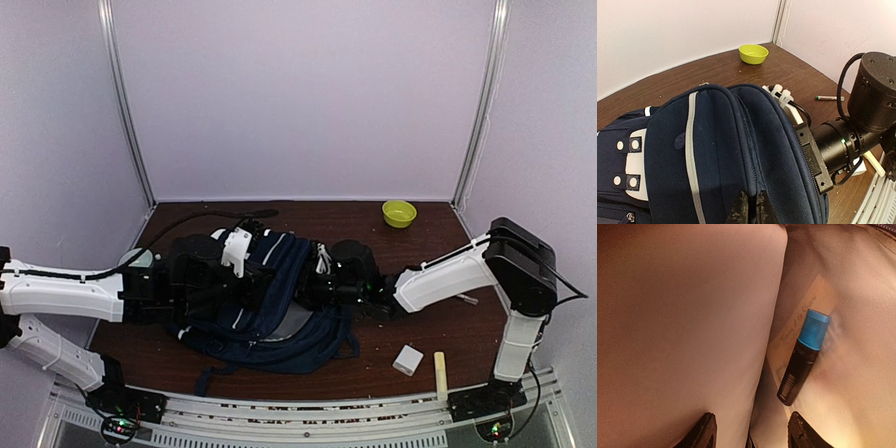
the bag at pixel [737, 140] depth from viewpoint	10.9cm
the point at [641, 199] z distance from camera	18.7cm
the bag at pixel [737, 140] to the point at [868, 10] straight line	67.6cm
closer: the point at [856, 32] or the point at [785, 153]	the point at [785, 153]
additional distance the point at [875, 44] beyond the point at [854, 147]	29.2cm
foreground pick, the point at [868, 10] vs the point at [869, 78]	the point at [869, 78]
